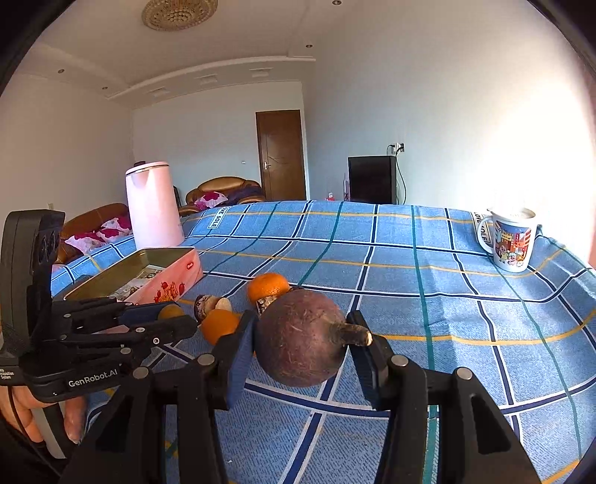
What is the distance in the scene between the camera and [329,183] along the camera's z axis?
3.292 metres

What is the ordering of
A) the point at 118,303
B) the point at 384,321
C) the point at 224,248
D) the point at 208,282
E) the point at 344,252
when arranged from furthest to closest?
the point at 224,248
the point at 344,252
the point at 208,282
the point at 384,321
the point at 118,303

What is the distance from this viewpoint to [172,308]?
16.1cm

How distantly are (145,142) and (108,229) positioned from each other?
8.183 ft

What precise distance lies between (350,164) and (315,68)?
7.411 feet

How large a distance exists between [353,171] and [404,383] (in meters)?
2.231

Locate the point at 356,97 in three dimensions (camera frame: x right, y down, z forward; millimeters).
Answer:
(591, -1679, 1943)

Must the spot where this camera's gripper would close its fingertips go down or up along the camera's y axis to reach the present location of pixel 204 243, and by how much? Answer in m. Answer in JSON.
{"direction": "up", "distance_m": 0.066}

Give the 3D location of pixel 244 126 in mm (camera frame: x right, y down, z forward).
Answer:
(-1081, -2512, 3801)

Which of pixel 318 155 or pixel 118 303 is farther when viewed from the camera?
pixel 318 155

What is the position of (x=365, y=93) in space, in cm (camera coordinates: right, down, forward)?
(63.6, -160.2, 176.1)

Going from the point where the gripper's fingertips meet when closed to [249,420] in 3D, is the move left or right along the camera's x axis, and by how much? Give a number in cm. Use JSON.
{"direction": "left", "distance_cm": 3.6}

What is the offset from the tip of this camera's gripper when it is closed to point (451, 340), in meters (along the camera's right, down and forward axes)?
(0.135, 0.039, 0.035)

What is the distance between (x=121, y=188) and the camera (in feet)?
9.935

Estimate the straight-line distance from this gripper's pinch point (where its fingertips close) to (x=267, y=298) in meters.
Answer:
0.093

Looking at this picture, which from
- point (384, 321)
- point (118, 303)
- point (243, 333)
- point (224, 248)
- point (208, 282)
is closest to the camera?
point (243, 333)

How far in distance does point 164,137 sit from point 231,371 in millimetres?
4891

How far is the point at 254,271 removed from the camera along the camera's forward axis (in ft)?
1.115

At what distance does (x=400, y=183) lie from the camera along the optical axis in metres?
1.617

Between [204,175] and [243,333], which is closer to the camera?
[243,333]

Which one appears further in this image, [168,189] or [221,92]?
[221,92]

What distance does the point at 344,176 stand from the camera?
2724mm

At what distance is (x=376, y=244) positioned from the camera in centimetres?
39.7

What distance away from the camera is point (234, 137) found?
12.567 ft

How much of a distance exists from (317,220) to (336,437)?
0.410 metres

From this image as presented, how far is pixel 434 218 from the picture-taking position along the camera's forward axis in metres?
0.398

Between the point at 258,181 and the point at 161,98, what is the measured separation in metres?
2.776
